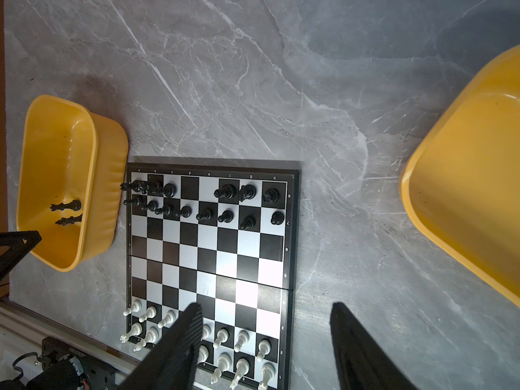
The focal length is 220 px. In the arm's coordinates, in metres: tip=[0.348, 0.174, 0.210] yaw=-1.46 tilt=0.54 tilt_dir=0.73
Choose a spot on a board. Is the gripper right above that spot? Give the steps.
Board: pixel (209, 263)
Spot straight below the gripper: (315, 225)
Gap right in the picture ≈ -0.147 m
Gap up in the picture ≈ -0.057 m
Picture right, in the arm's axes = (cos(yaw), sin(yaw)) = (cos(-1.46), sin(-1.46)) = (0.111, -0.994)
Picture up, in the arm's axes = (-sin(yaw), cos(yaw)) = (0.994, 0.111)
Move = gap right · picture right + gap up · picture up = -0.147 · (0.111, -0.994) + (-0.057) · (0.994, 0.111) = (-0.073, 0.140) m
Target = tip + move = (0.348, 0.174) + (-0.073, 0.140) = (0.275, 0.314) m
Distance to move = √((-0.073)² + 0.140²) = 0.158 m
Lined up (within 0.02 m)? 0.158 ≥ 0.02, so no
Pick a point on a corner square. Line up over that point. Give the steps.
Corner square: pixel (271, 242)
Spot straight below the gripper: (315, 225)
Gap right in the picture ≈ -0.053 m
Gap up in the picture ≈ -0.021 m
Picture right, in the arm's axes = (cos(yaw), sin(yaw)) = (cos(-1.46), sin(-1.46)) = (0.111, -0.994)
Picture up, in the arm's axes = (-sin(yaw), cos(yaw)) = (0.994, 0.111)
Move = gap right · picture right + gap up · picture up = -0.053 · (0.111, -0.994) + (-0.021) · (0.994, 0.111) = (-0.027, 0.050) m
Target = tip + move = (0.348, 0.174) + (-0.027, 0.050) = (0.321, 0.224) m
Distance to move = √((-0.027)² + 0.050²) = 0.057 m
Lined up to begin with (within 0.02 m)? 0.057 ≥ 0.02, so no
